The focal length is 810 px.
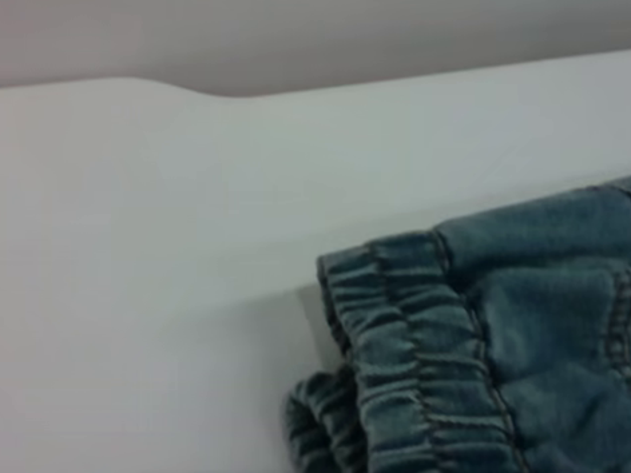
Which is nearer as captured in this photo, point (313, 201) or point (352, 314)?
point (352, 314)

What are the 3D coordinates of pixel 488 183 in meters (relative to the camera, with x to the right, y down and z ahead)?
(0.070, -0.021, 0.336)

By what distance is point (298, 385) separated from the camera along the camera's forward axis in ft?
0.834

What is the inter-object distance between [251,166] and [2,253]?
0.336ft

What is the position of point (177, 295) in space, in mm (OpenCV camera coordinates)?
(-49, 21, 283)

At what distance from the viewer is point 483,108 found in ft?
1.209

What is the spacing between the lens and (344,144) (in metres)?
0.344

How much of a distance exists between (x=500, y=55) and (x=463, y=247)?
20.2 cm

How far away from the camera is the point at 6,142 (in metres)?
0.327

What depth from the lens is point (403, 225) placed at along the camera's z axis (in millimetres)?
317

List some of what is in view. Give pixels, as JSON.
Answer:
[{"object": "waistband", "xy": [416, 390]}]

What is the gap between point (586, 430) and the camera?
0.735ft

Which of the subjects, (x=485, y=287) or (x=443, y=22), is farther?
(x=443, y=22)

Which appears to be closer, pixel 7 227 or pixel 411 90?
pixel 7 227

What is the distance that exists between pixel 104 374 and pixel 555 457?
0.139 m

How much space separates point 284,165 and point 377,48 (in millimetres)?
98

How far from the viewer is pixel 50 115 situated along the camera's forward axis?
33.9 centimetres

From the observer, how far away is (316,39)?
14.97 inches
